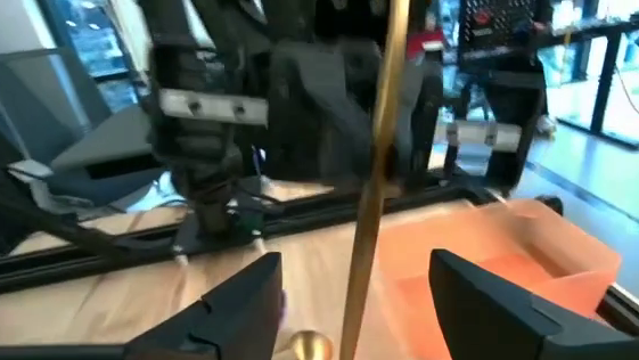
<question>What's the straight-line gap from fingertip to the orange bin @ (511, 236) (cm)? No need to be exact.</question>
<answer>37</answer>
